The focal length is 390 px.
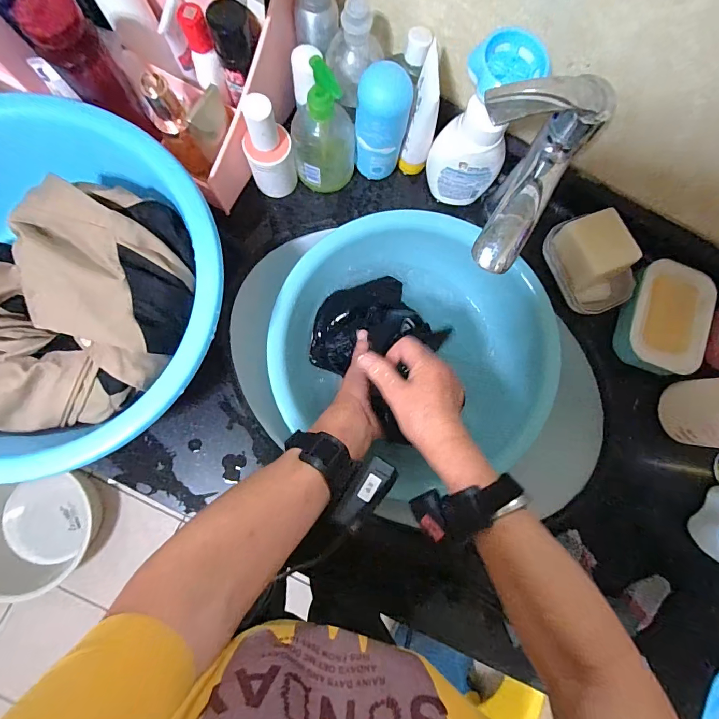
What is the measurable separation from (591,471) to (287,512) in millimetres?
384

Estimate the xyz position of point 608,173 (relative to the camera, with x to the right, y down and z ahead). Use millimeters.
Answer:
(276, -207, 425)

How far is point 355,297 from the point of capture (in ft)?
1.802

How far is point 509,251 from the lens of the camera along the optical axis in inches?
14.77

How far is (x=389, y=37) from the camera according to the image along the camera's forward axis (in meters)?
0.419

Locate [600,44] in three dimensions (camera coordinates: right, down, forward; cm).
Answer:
(20.8, -27.2, 33.1)

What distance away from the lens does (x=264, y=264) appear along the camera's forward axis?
0.501 m

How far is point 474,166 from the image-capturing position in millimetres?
425

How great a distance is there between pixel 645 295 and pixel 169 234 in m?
0.536

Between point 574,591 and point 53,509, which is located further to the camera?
point 53,509

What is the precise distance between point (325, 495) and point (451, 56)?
0.452 meters

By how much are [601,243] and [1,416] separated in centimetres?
62.5

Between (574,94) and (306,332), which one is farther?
(306,332)

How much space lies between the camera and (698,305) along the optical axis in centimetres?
45.1

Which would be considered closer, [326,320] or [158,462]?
[158,462]

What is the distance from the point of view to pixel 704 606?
1.460ft

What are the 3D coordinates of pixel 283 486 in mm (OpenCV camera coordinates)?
(-60, 101, 315)

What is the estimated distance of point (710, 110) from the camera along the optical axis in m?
0.328

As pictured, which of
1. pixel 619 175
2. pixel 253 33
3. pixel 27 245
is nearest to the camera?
pixel 27 245

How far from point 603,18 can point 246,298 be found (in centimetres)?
43.5

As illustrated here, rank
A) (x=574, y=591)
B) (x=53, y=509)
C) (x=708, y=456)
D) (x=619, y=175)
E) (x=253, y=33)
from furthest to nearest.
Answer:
1. (x=53, y=509)
2. (x=708, y=456)
3. (x=619, y=175)
4. (x=253, y=33)
5. (x=574, y=591)

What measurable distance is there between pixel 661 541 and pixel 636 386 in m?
0.190

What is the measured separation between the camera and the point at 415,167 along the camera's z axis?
0.482 m
